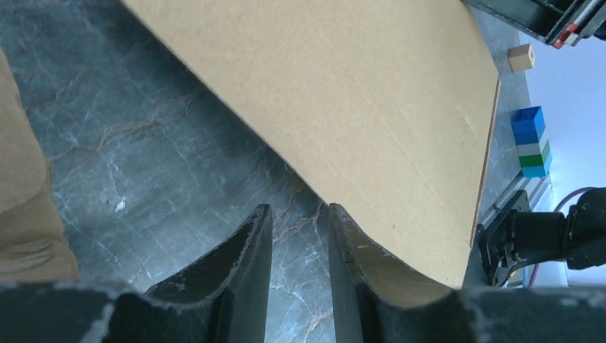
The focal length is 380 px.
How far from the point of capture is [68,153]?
150 millimetres

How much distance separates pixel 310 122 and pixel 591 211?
42.6 centimetres

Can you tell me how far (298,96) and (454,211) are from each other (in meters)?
0.16

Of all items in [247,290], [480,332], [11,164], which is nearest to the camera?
[480,332]

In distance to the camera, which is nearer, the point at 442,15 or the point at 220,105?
the point at 220,105

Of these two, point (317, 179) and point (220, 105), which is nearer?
point (317, 179)

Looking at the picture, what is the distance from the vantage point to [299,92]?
0.511 feet

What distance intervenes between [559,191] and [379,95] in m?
0.72

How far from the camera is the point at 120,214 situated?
0.534ft

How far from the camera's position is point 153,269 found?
172mm

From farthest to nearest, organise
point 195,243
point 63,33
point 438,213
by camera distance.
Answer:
1. point 438,213
2. point 195,243
3. point 63,33

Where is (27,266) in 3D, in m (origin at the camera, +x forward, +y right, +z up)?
(0.120, -0.087, -0.030)

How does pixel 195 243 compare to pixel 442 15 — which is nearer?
pixel 195 243

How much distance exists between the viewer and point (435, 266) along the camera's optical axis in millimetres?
231

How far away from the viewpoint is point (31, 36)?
0.14m

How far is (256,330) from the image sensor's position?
0.09 metres

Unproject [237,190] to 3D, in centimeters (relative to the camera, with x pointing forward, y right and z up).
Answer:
(20.8, -3.5, -1.0)

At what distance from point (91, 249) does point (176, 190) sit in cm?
4.4

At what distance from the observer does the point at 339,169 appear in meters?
0.17

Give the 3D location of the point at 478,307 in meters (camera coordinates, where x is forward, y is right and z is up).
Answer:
(0.032, 0.015, -0.011)

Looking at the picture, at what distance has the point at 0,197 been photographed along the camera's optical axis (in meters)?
0.12

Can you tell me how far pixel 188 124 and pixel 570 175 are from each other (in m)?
0.78

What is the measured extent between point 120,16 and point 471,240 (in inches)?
9.98
